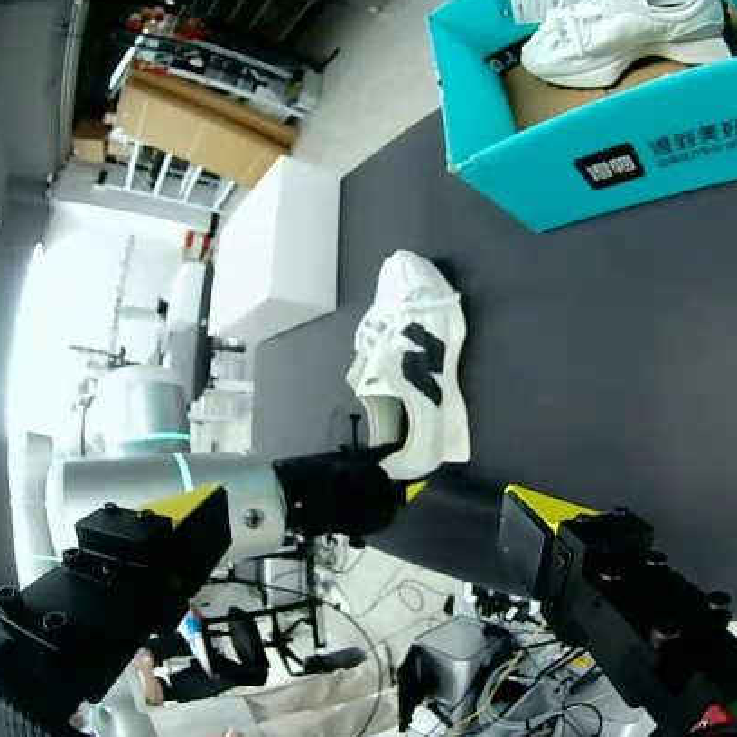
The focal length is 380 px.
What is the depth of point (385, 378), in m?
0.406
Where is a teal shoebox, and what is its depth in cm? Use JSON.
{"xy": [564, 156], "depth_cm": 25.0}
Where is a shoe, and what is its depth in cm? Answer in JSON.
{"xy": [410, 336], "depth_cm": 42.8}
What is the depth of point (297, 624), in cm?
195.1
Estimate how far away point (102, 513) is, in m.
0.072
